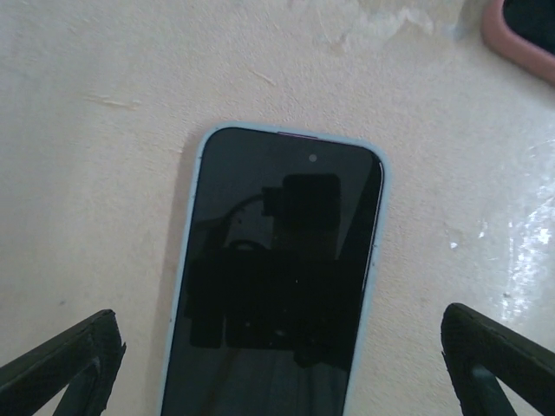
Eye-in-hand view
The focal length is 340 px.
Q1. Check whether the distance from the camera to the surface at [264, 143] exceeds 300 mm.
1. Yes
2. No
A1. 2.

Q2. how far away is the surface at [79, 81] from the camera in this shot
1. 223 mm
2. 92 mm
3. 143 mm
4. 346 mm
A2. 3.

Q3. what is distance of the surface at [221, 397] to the camera
1. 269 mm
2. 135 mm
A3. 2.

Q4. Range to the surface at [244, 401]?
1. 134 mm
2. 66 mm
A4. 1.

